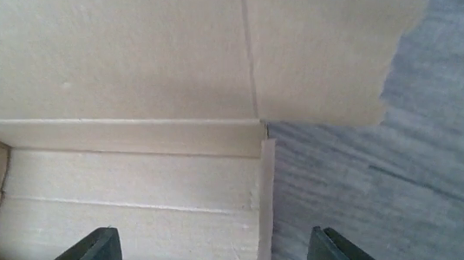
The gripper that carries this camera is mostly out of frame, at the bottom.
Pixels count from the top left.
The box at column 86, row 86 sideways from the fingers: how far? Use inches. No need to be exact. 2 in left
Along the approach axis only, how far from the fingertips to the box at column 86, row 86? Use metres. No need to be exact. approximately 0.07 m
